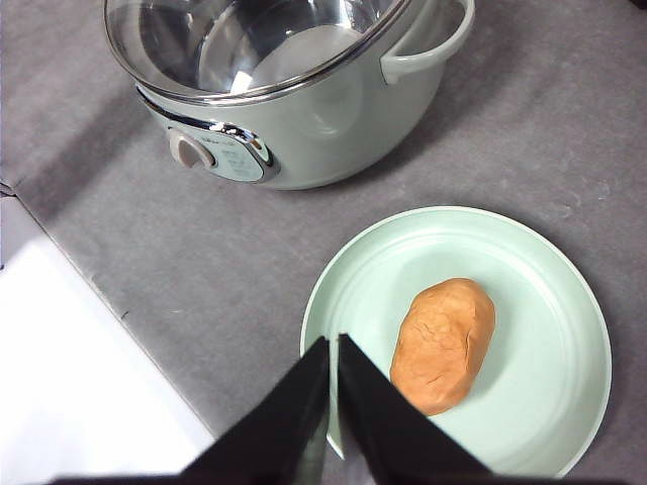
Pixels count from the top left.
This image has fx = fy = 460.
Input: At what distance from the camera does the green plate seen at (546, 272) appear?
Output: 12.4 in
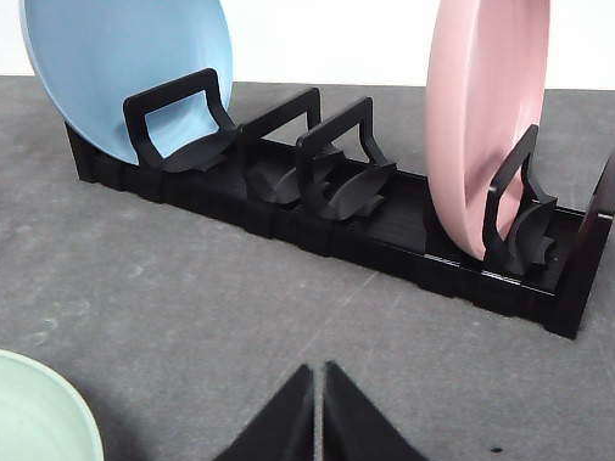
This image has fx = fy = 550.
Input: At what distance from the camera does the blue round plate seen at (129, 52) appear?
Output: 18.3 in
